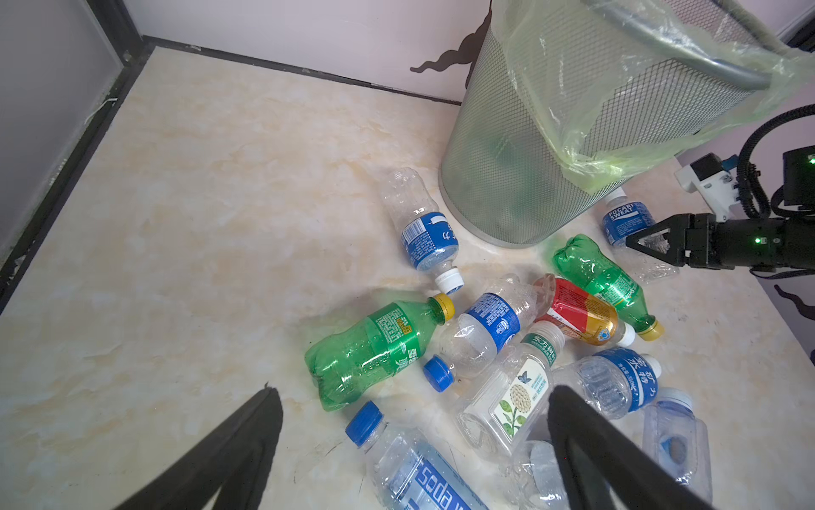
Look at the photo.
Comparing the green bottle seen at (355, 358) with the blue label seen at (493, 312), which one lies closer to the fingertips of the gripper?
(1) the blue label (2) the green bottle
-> 2
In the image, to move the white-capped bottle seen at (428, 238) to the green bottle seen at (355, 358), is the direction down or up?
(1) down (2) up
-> 1
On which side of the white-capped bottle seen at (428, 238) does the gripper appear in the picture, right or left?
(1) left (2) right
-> 1
